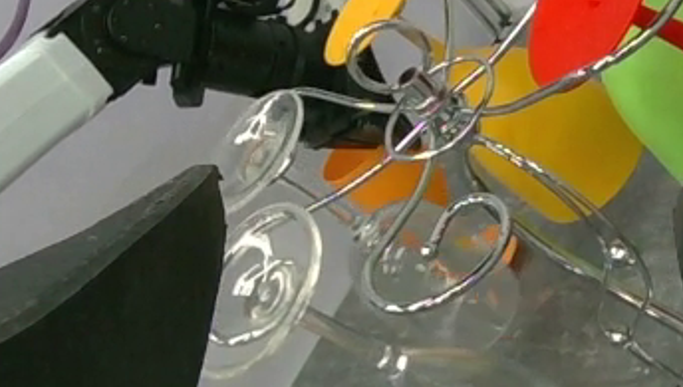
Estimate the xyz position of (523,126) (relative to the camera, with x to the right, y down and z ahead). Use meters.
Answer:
(0.099, -0.036, 0.454)

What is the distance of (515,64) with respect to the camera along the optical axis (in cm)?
45.1

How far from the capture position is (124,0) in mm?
525

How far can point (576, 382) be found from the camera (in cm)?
64.0

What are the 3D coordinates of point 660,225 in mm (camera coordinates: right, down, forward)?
(256, 26, 668)

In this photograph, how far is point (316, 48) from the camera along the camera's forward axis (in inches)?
24.08

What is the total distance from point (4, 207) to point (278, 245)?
22.49 inches

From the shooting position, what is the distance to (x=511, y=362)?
2.297 ft

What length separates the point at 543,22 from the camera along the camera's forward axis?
12.17 inches

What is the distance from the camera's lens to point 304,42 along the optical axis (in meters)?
0.60

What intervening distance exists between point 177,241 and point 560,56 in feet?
0.63

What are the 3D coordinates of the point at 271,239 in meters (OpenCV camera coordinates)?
(-0.026, 0.017, 0.350)

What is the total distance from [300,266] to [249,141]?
0.403 ft

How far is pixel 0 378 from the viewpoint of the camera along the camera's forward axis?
8.3 centimetres

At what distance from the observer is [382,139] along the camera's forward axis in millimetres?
657
